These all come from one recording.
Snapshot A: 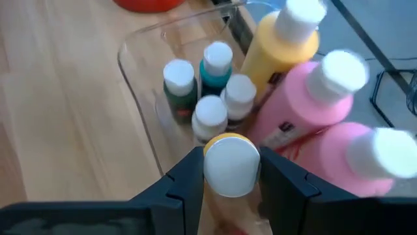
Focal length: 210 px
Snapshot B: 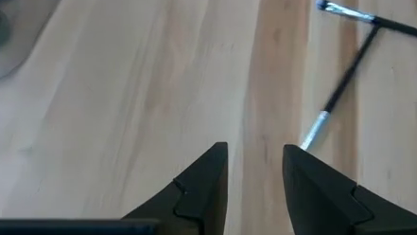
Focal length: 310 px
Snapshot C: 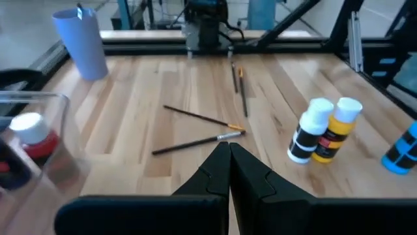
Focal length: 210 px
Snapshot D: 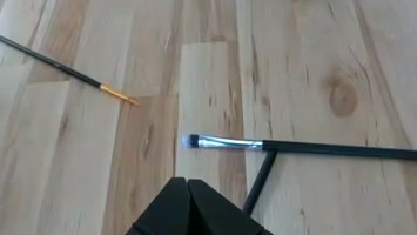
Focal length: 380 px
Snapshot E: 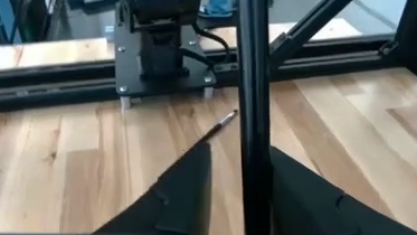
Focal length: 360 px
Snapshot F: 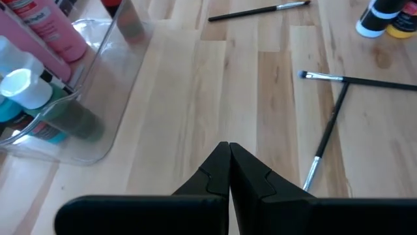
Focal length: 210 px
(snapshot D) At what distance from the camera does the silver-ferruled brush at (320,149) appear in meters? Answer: Approx. 0.244 metres
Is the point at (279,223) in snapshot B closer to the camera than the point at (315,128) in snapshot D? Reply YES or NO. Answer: YES
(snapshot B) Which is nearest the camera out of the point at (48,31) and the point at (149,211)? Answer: The point at (149,211)
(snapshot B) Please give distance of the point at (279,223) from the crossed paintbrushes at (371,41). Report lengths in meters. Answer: Approx. 0.170 metres
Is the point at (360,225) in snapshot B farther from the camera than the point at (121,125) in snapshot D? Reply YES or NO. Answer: NO
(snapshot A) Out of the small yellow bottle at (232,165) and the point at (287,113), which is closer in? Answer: The small yellow bottle at (232,165)
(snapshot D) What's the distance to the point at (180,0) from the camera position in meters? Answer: Approx. 0.336 metres
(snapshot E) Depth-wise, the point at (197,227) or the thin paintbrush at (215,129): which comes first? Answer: The point at (197,227)
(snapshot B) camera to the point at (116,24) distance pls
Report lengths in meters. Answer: Approx. 0.248 metres
